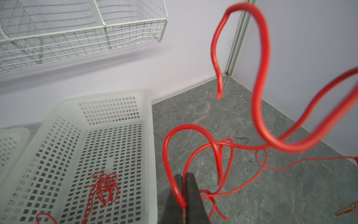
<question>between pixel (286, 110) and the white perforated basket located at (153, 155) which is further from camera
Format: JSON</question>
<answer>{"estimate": "pixel (286, 110)"}</answer>
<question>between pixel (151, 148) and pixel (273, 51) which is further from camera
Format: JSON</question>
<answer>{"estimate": "pixel (273, 51)"}</answer>
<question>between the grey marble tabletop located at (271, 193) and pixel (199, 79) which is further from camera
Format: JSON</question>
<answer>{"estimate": "pixel (199, 79)"}</answer>
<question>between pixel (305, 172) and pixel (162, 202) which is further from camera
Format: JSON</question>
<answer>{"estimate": "pixel (305, 172)"}</answer>
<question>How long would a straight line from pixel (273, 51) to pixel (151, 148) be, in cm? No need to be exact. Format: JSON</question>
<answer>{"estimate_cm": 58}</answer>
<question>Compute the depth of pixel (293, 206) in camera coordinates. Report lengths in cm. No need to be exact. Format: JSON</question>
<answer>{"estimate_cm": 30}</answer>
